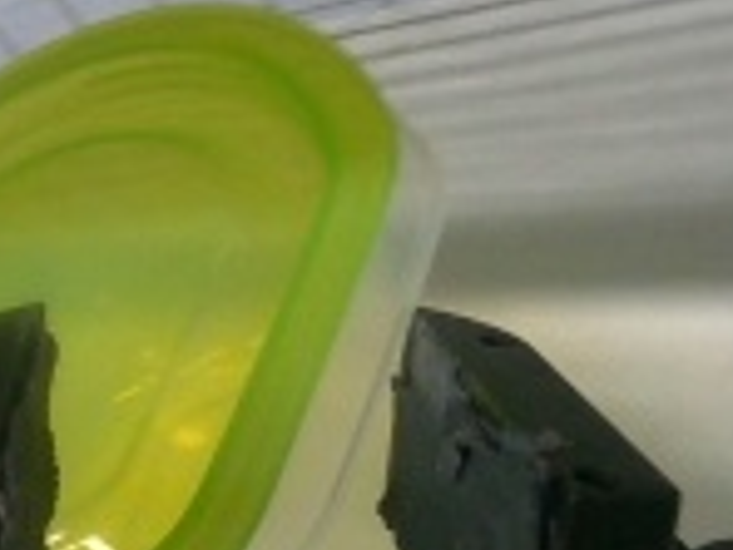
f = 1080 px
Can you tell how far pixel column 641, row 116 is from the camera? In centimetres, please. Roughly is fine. 19 centimeters
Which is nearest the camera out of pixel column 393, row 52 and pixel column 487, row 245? pixel column 487, row 245
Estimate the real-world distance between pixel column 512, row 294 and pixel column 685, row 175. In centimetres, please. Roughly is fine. 3 centimeters
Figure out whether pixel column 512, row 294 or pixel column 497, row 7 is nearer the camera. pixel column 512, row 294
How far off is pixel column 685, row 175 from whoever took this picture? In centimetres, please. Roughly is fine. 18 centimeters
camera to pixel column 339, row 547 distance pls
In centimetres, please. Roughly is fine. 17 centimeters
